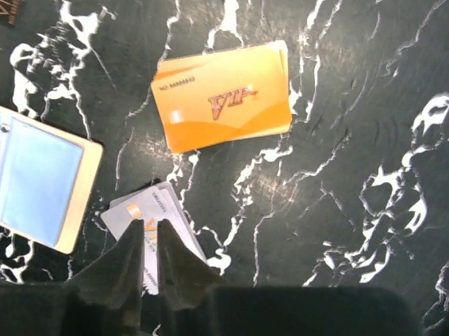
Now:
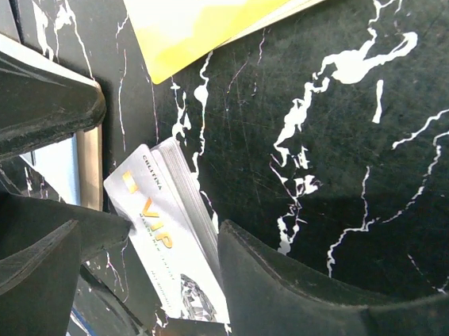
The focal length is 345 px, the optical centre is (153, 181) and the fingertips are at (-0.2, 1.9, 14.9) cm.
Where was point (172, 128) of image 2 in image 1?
[167, 176]
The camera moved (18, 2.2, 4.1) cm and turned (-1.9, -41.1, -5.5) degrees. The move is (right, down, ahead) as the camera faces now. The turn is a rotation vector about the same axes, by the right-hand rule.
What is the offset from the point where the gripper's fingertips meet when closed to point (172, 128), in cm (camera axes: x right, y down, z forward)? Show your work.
Same point in image 1: (167, 176)
Lens distortion: small
With the camera's turn undone = (167, 176) rotated by (1.9, 41.1, 5.5) degrees = (481, 177)
Disparity in x = 481 - 172 = 309 px
Pixels from centre = 481 - 153 = 328 px
Depth = (focal length × move right - pixels from centre × move ahead) / disparity = (345 × 18 - 328 × 4.1) / 309 = (6210 - 1344.8) / 309 = 4865.2 / 309 = 15.7 cm
Right of the camera = (x - centre x) × depth / focal length = (172 - 153) × 15.7 / 345 = 0.9 cm
Down from the camera = (y - centre y) × depth / focal length = (128 - 181) × 15.7 / 345 = -2.4 cm
Offset = (right, down, depth) - fingertips = (0.9, -2.4, 15.7) - (-0.2, 1.9, 14.9) = (1.1, -4.3, 0.8) cm
Would closing now pinch that exact spot? no
